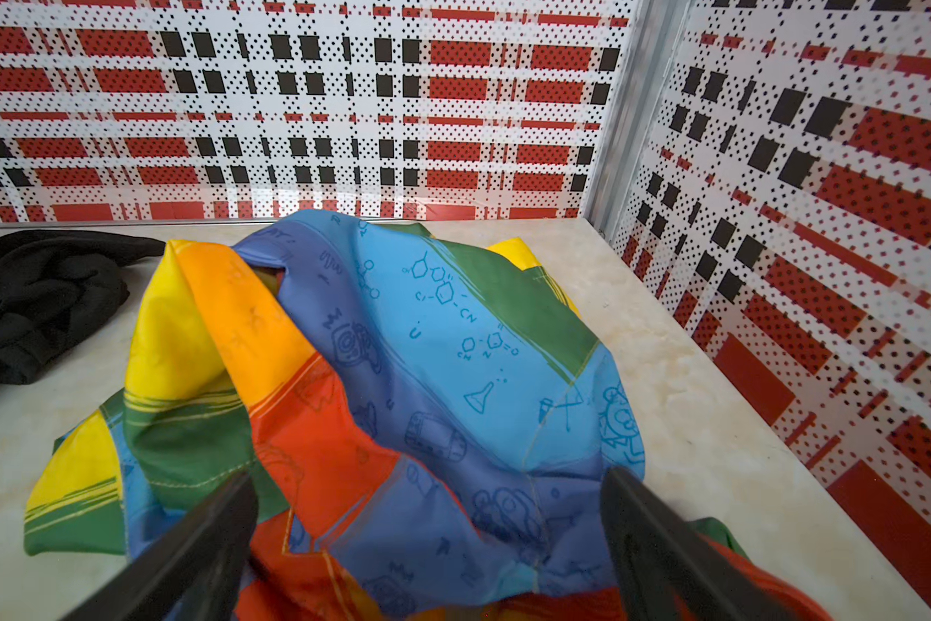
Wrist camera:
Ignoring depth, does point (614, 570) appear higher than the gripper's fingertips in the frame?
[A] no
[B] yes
[A] no

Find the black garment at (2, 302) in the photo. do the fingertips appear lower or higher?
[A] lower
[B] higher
[A] lower

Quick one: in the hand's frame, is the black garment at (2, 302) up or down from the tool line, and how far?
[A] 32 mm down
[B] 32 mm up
[A] 32 mm down

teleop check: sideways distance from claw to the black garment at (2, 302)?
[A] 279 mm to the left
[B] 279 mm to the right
[A] 279 mm to the left

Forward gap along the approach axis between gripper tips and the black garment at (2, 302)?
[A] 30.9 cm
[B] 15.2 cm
[B] 15.2 cm

